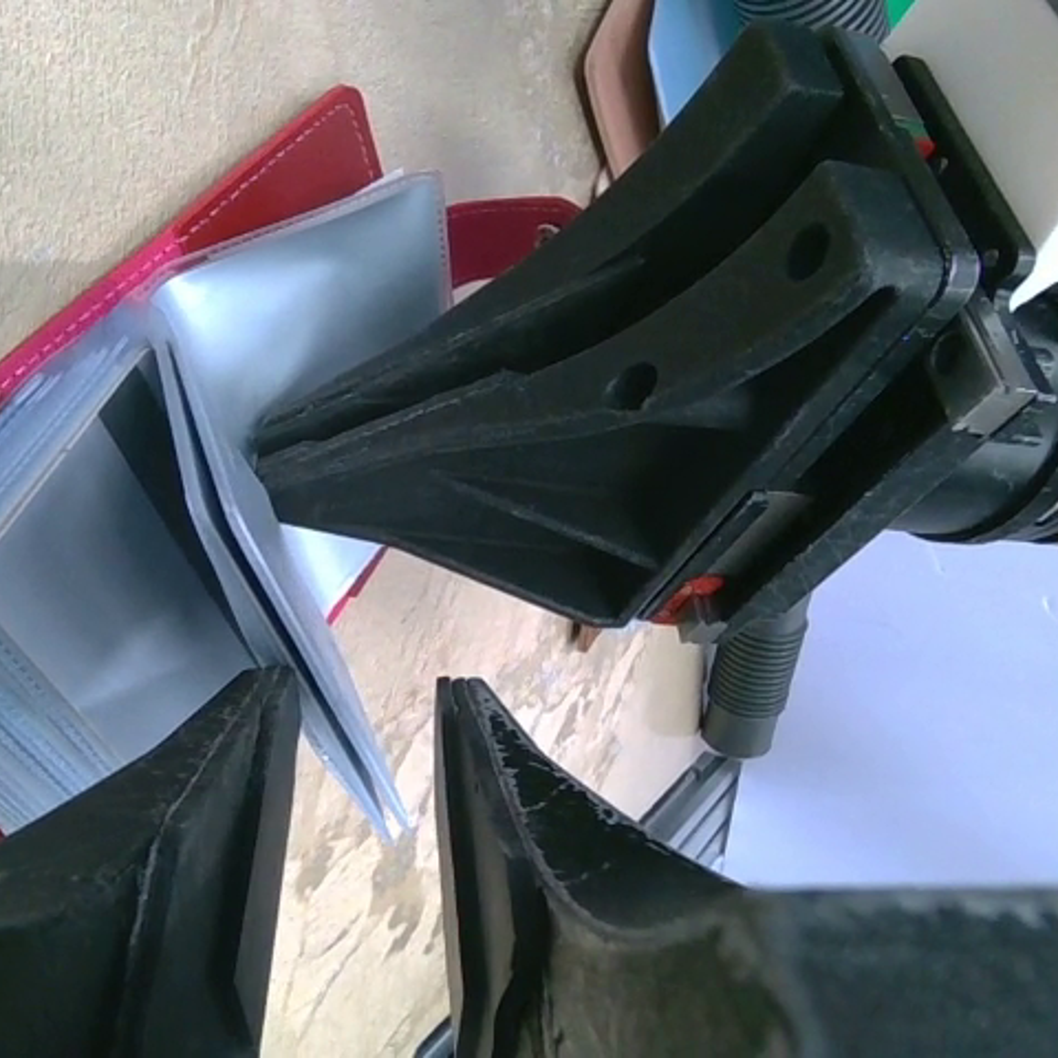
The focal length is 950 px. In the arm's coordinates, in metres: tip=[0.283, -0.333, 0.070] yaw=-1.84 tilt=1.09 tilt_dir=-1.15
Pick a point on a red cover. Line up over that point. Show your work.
Red cover: at (311, 166)
Going straight down, the gripper lands at: (177, 637)
Error right in the picture ≈ 0.049 m
Error up in the picture ≈ 0.085 m
Picture right, in the arm's axes = (cos(yaw), sin(yaw)) = (cos(-1.84), sin(-1.84)) = (-0.266, -0.964)
Picture up, in the arm's axes = (-sin(yaw), cos(yaw)) = (0.964, -0.266)
Move = error right · picture right + error up · picture up = 0.049 · (-0.266, -0.964) + 0.085 · (0.964, -0.266) = (0.069, -0.070) m
Target = tip + move = (0.283, -0.333) + (0.069, -0.070) = (0.352, -0.403) m
Length of the move = √(0.069² + (-0.070)²) = 0.098 m
Lined up before moving (within 0.02 m)? 0.098 ≥ 0.02, so no
